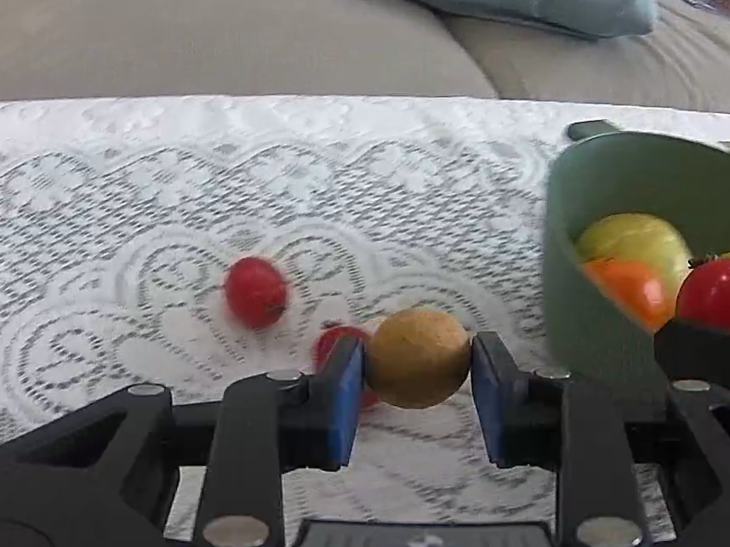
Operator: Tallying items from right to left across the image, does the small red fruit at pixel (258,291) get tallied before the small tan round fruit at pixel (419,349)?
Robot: no
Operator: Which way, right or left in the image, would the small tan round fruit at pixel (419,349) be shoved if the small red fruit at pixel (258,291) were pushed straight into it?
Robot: right
